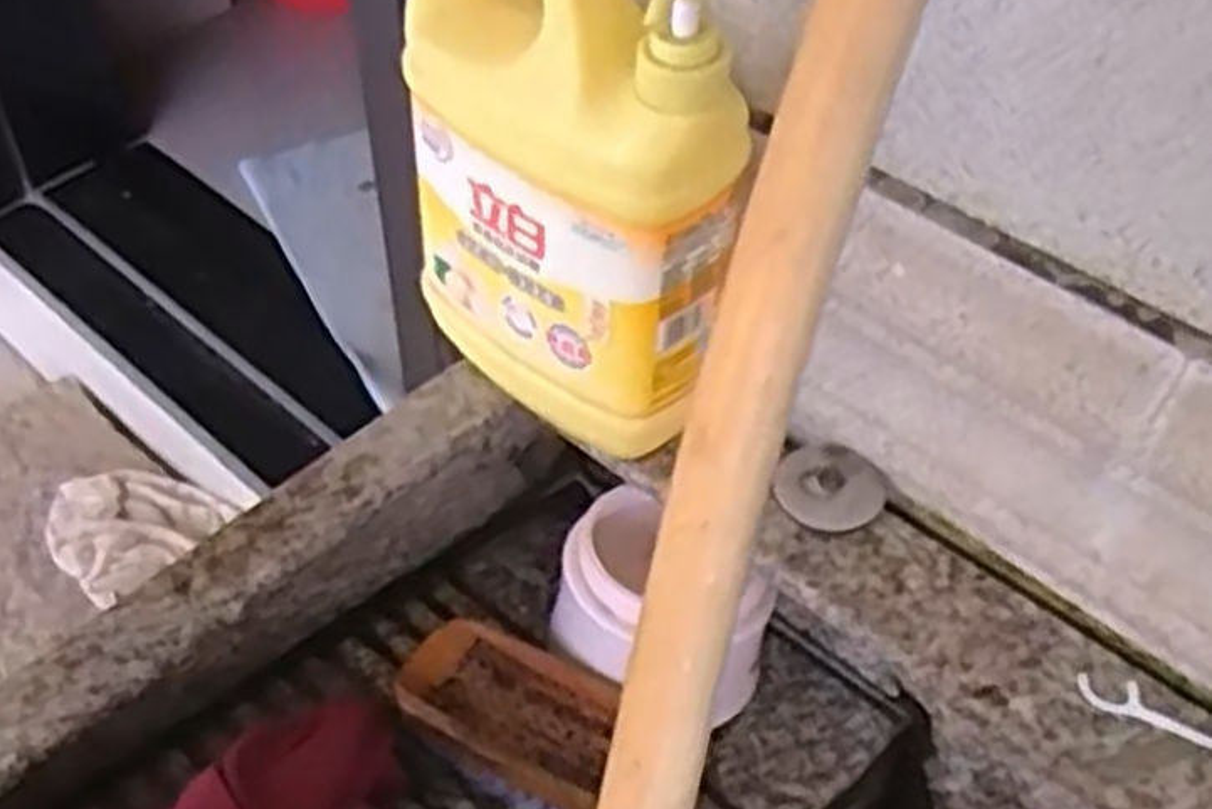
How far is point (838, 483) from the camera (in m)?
0.589
